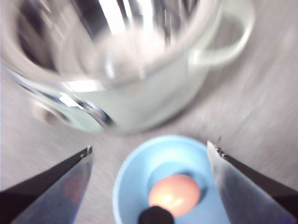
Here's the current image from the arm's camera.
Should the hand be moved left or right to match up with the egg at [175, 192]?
right
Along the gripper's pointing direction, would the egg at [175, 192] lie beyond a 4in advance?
Nope.
